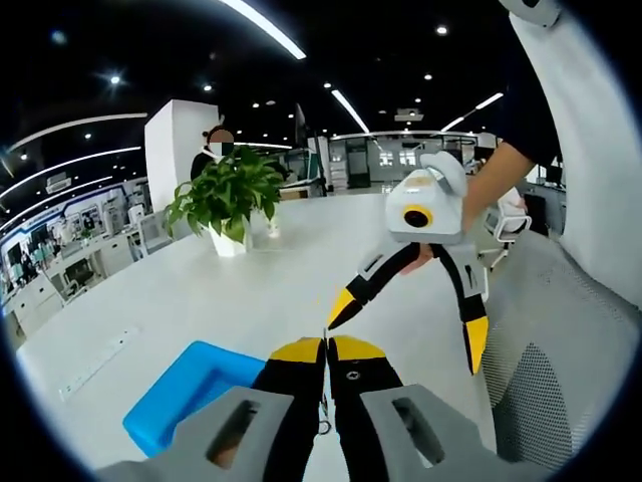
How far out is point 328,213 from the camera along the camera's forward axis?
1.10 metres

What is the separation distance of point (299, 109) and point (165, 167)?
7.483 ft

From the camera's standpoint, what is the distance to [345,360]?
0.268 ft

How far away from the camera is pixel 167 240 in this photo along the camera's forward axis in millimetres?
1973

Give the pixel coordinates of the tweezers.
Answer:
(323, 402)

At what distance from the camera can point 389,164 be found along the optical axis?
16.909 feet

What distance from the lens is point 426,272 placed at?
41.3 centimetres

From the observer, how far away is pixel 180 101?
6.805 ft

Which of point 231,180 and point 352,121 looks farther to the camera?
point 352,121

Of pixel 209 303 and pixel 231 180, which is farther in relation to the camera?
pixel 231 180

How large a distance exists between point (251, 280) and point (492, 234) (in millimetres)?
2020

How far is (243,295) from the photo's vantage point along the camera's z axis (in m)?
0.41

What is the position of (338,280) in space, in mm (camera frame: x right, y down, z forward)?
(28, 79, 434)

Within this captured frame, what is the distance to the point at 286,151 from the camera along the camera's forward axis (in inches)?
210.97

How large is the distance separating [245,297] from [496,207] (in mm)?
2115

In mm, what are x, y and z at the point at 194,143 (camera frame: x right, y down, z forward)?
(-2006, -1516, 2528)

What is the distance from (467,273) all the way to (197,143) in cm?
357.9
